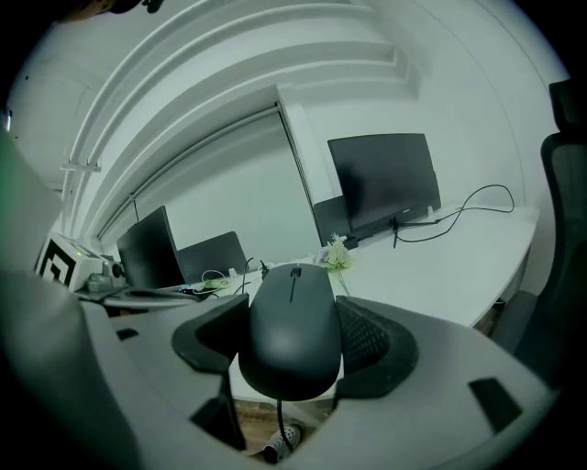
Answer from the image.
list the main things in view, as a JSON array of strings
["computer mouse", "gripper fingers", "monitors", "white desk", "office chair", "black cable", "green and white plant or flowers", "box with black and white marker", "shoe"]

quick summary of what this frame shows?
A fisheye wrist-camera view of a gripper holding a dark wired computer mouse in a white office with desks, black monitors and an office chair.

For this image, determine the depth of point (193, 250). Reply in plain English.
27.4in, roughly.

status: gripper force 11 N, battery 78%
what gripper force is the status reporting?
11 N

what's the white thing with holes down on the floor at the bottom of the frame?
a clog-style shoe on someone's foot

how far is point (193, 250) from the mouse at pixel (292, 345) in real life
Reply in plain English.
approx 33.9in

